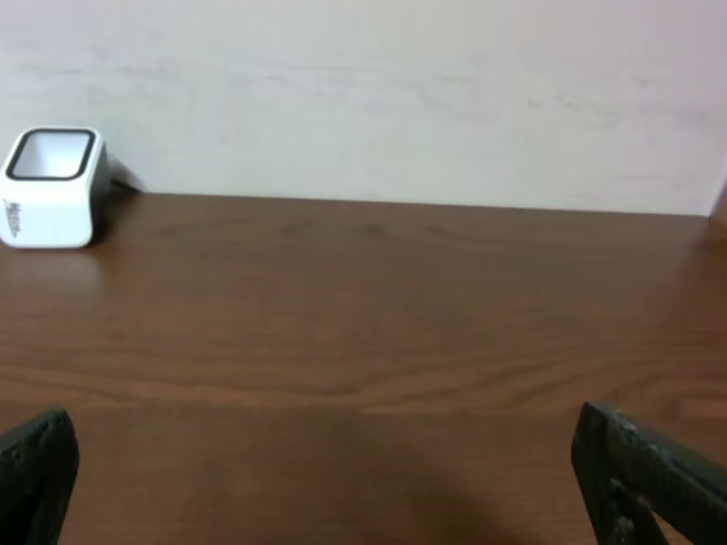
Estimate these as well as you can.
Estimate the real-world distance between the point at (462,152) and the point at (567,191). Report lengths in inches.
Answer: 5.9 inches
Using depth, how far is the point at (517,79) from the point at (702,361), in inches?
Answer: Roughly 13.2 inches.
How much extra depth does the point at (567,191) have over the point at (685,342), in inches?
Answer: I'd say 8.1 inches.
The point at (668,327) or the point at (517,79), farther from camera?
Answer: the point at (517,79)
